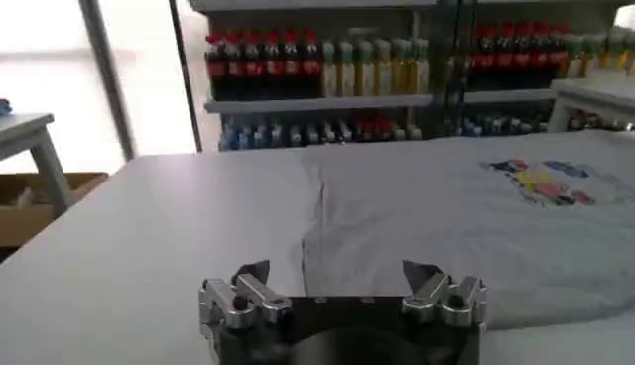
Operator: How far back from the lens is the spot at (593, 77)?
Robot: approx. 1.076 meters
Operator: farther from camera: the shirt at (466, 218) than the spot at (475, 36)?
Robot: no
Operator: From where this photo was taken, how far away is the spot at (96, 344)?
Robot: approx. 0.222 meters
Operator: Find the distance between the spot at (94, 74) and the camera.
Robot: approx. 1.812 meters
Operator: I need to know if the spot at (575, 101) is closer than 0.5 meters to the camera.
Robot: no
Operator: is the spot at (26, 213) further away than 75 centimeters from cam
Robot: yes
